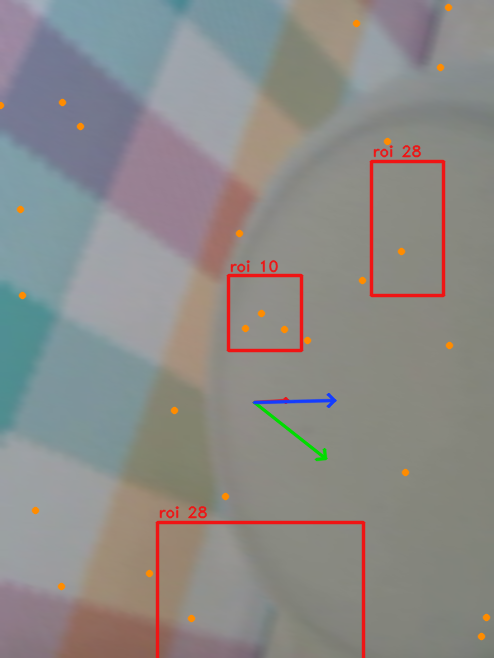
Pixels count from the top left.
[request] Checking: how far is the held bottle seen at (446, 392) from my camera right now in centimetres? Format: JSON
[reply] {"estimate_cm": 6.1}
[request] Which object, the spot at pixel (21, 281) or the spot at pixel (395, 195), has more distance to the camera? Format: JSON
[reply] {"estimate": "spot at pixel (21, 281)"}
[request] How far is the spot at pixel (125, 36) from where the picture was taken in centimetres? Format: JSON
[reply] {"estimate_cm": 51.5}
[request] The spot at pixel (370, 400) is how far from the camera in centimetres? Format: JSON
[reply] {"estimate_cm": 6.7}
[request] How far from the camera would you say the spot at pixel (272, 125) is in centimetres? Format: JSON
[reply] {"estimate_cm": 60.5}
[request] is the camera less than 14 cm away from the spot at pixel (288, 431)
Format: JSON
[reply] {"estimate": true}
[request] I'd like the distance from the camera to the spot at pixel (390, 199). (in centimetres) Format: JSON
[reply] {"estimate_cm": 6.7}
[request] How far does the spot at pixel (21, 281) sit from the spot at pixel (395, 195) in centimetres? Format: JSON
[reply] {"estimate_cm": 40.8}
